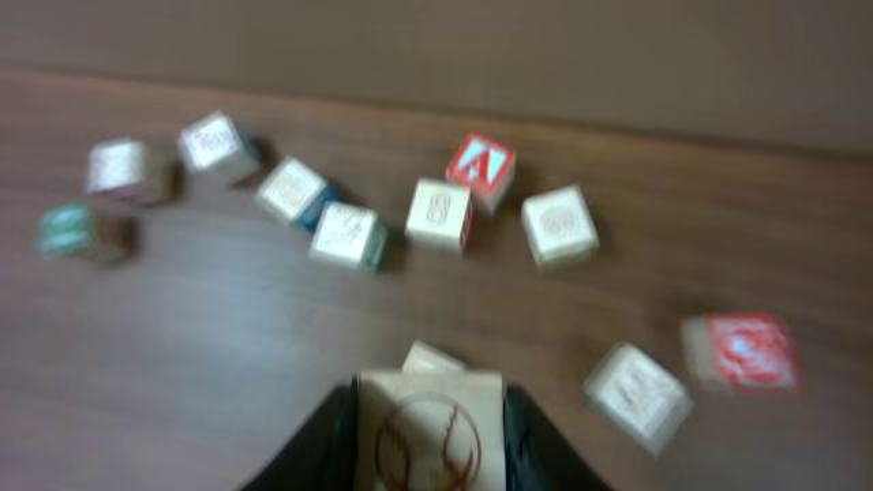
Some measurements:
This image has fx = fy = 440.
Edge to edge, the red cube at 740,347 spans 3.6 cm.
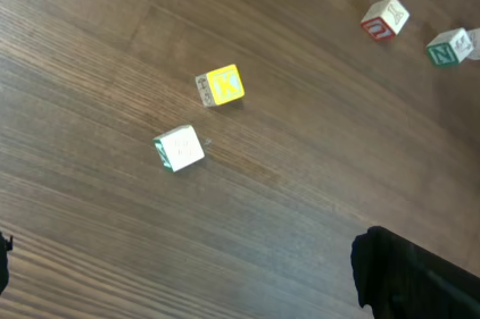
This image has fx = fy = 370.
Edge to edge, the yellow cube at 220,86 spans 3.8 cm.
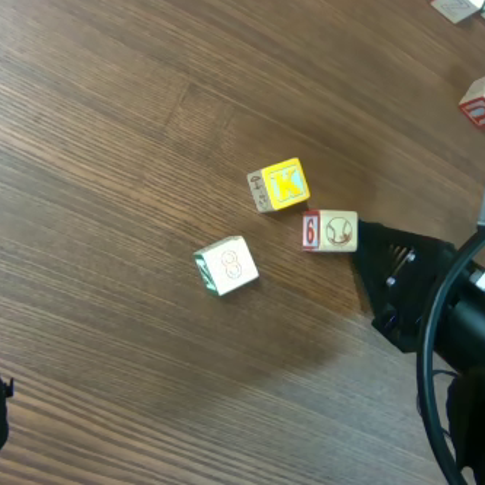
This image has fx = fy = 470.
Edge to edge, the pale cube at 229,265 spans 3.4 cm.
